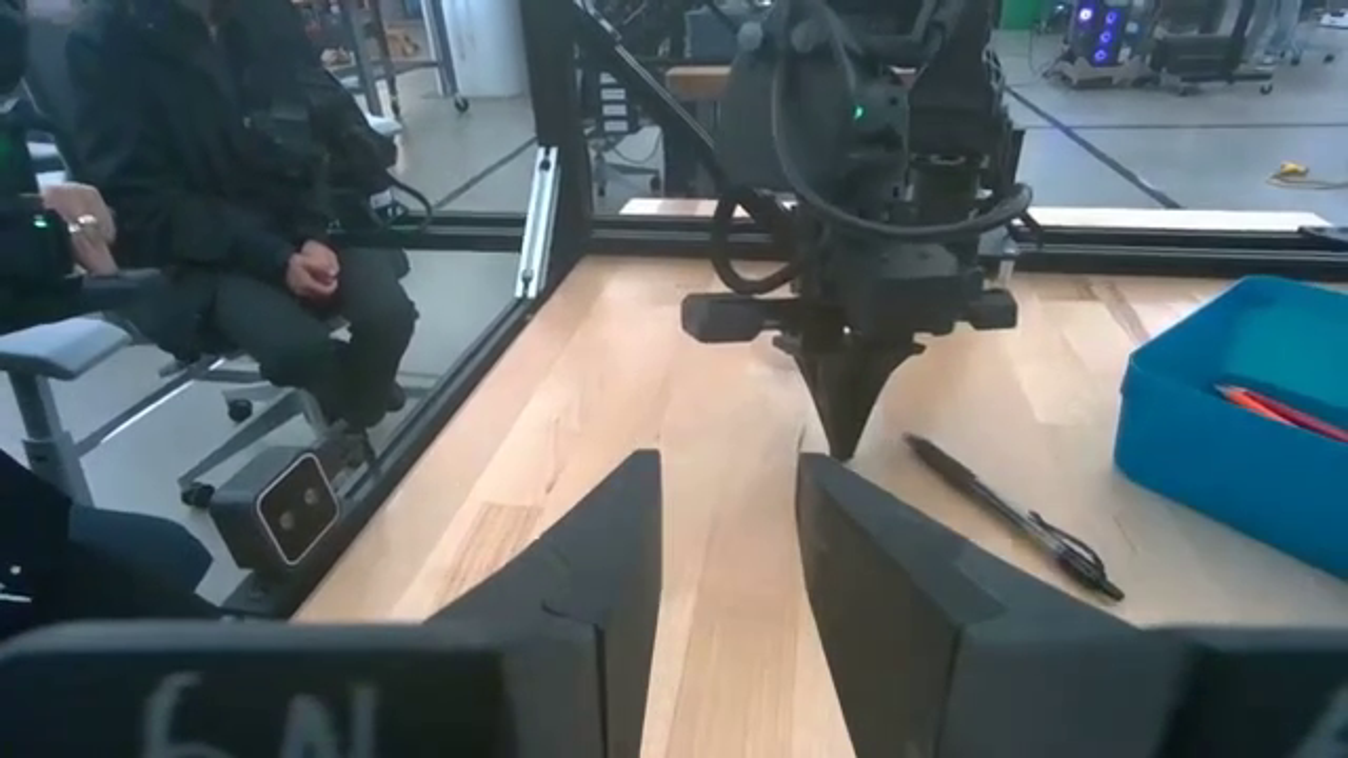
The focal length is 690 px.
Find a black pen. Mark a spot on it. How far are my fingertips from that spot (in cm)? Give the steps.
Where the fingertips would meet: at (738, 491), depth: about 10.9 cm
Black pen: at (1079, 561), depth: about 32.4 cm
Ahead = object depth - fingertip depth = 32.4 - 10.9 = 21.5 cm
Right of the fingertips: about 18.5 cm
Down from the fingertips: about 7.1 cm
Straight-line distance = sqrt(ahead^2 + right^2 + down^2) = sqrt(21.5^2 + 18.5^2 + 7.1^2) = 29.2 cm
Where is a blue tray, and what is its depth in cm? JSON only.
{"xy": [1252, 470], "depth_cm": 32.2}
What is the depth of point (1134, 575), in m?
0.32
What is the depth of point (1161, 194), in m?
3.03
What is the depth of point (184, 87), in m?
1.26
